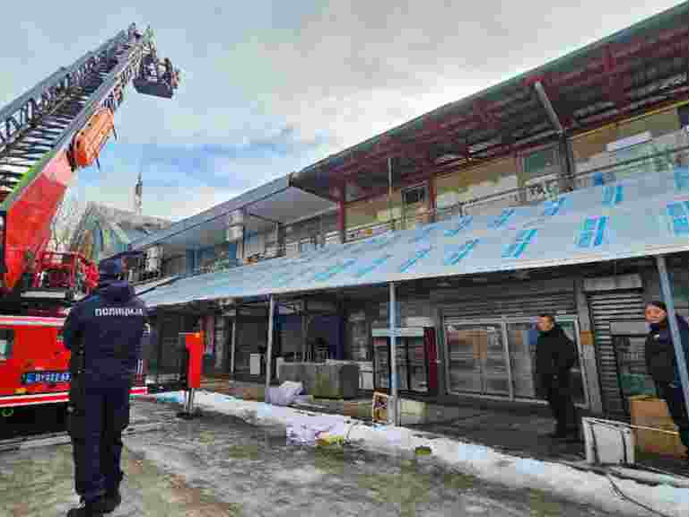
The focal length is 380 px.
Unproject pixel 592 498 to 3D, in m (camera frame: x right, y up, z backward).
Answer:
(2.41, -2.36, -3.92)

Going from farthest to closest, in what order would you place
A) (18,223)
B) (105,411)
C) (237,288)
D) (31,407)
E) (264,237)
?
(264,237)
(237,288)
(31,407)
(18,223)
(105,411)

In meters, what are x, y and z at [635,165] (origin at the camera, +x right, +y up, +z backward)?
(6.46, 2.08, -9.02)

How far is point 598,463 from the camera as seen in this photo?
16.0ft

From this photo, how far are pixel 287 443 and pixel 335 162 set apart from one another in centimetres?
936

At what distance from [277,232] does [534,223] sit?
1177cm

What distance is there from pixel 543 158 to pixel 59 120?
11881mm

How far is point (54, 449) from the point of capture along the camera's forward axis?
490 cm

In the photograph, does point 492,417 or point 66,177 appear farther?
point 492,417

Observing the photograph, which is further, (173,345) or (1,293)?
(173,345)

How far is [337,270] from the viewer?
845 cm

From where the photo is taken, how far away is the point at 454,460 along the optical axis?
501 centimetres

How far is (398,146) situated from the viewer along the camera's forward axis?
11.6 meters

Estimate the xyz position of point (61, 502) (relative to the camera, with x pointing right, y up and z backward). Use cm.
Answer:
(-266, -228, -333)

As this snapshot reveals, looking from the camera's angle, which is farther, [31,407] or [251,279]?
[251,279]

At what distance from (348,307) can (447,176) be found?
5251mm

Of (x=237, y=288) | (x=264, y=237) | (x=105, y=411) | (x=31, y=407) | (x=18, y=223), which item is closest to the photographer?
(x=105, y=411)

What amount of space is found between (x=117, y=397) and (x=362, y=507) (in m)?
2.44

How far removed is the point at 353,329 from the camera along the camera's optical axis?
1280 centimetres

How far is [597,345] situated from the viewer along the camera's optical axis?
8731 millimetres

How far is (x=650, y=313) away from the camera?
5120 millimetres

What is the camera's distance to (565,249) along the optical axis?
5396mm

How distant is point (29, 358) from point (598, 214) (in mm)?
8957
